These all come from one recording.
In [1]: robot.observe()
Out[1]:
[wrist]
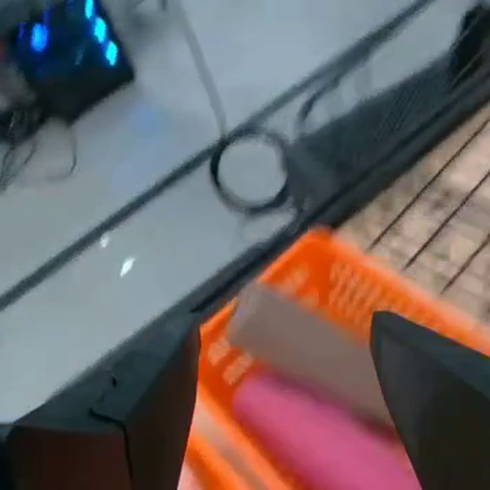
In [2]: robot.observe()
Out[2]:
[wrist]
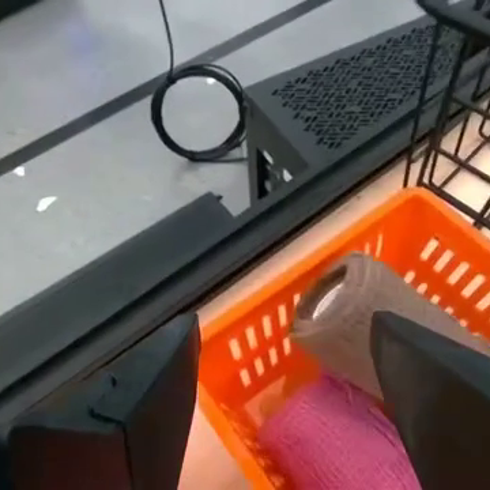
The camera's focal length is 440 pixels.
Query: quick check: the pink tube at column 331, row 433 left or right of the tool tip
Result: right
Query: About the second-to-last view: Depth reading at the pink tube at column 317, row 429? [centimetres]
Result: 20.5 centimetres
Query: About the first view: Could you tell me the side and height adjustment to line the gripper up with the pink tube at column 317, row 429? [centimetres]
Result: right by 2.3 centimetres, down by 9.4 centimetres
